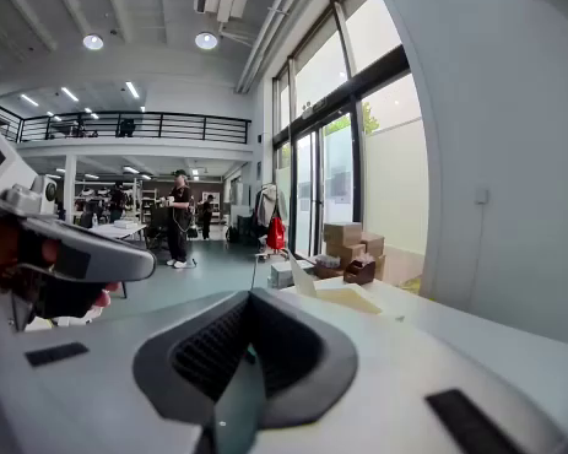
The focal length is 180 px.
Determine the additional camera distance of the spot at (158, 298) over the spot at (415, 131). Use m. 0.34
Does the spot at (390, 119) appear closer to the camera than the spot at (107, 69) in this picture? yes
Work out how far the spot at (360, 88) is from the camera's viewpoint. Use m. 1.84
